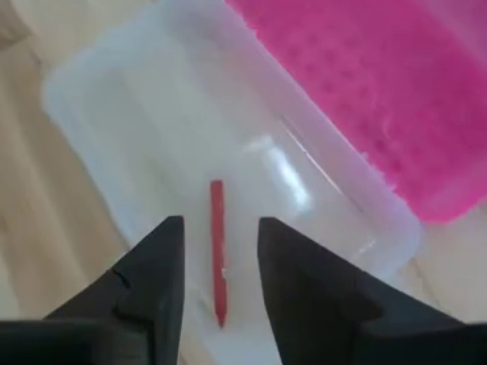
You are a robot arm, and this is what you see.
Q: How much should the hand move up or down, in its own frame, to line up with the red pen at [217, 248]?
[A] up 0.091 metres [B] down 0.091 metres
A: B
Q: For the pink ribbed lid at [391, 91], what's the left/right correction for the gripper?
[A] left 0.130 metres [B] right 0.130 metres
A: B
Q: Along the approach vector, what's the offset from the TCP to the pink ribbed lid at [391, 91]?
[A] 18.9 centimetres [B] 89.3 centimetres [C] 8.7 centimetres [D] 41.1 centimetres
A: A
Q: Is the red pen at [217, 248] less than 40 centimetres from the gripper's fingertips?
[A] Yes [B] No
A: A
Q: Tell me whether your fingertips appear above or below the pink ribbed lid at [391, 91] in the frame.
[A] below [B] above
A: A
